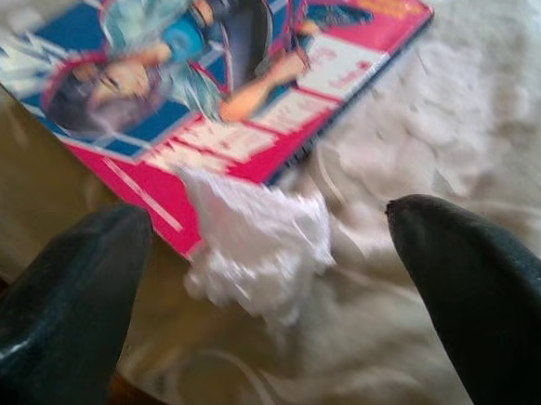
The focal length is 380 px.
I need to know: is pixel column 240, row 168 over 10cm from the camera? (Y/N)
Y.
Looking at this photo, is pixel column 504, row 251 or pixel column 213, row 401 farther from where the picture was taken? Reply in plain English.
pixel column 213, row 401
Need to know if pixel column 315, row 54 is further from the camera than pixel column 309, row 341. (Y/N)
Y.
How much distance lies between pixel column 315, row 54 and pixel column 213, row 401, point to point? Reply in plain English.
I get 19.3cm.
